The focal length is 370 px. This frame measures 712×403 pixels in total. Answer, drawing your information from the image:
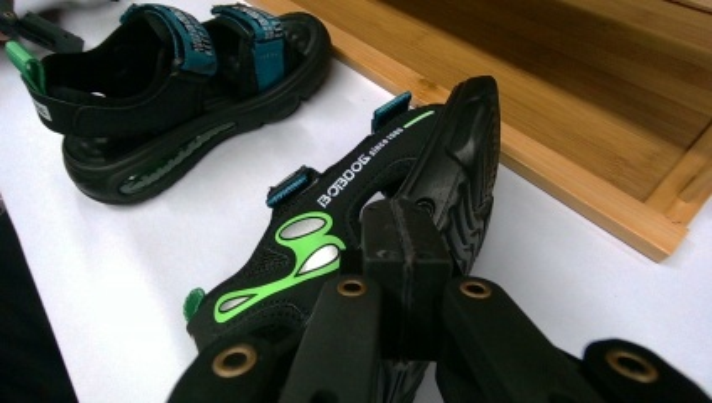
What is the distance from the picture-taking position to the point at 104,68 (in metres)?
0.219

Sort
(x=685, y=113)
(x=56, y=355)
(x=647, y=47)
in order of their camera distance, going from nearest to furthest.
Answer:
(x=56, y=355) → (x=685, y=113) → (x=647, y=47)

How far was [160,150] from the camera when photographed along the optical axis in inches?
8.65

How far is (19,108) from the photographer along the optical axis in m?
0.306

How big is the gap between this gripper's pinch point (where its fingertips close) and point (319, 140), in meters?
0.142

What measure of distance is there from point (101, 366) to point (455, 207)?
18.9cm

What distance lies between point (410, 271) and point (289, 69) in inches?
8.04

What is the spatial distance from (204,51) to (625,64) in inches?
10.56

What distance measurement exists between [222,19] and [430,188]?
192 mm

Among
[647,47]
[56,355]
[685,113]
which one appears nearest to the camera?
[56,355]

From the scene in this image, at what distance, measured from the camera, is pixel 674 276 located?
0.173 meters

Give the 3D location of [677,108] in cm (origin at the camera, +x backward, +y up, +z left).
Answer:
(-22.1, 5.7, -19.6)

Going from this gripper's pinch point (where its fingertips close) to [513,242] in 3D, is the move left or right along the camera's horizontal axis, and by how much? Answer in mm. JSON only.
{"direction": "right", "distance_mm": 74}

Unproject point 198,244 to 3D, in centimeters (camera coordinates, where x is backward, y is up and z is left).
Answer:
(-21.1, -2.5, 9.1)

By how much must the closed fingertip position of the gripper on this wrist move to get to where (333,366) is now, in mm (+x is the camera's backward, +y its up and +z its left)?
(61, -17, 12)

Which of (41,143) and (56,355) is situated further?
(41,143)

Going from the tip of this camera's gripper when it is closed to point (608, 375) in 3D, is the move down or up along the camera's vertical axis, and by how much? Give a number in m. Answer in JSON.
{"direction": "down", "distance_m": 0.018}

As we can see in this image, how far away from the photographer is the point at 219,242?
21.0 centimetres

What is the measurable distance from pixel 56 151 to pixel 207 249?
0.539ft

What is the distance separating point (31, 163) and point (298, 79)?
208 millimetres

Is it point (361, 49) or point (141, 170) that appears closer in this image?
point (141, 170)

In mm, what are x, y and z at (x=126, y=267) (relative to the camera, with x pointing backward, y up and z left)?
(-208, -38, 131)

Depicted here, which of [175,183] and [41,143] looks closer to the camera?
[175,183]

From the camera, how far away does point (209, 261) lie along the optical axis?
0.204 metres

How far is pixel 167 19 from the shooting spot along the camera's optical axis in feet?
0.624

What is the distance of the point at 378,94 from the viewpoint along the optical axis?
26.0 centimetres

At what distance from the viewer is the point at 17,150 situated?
0.907ft
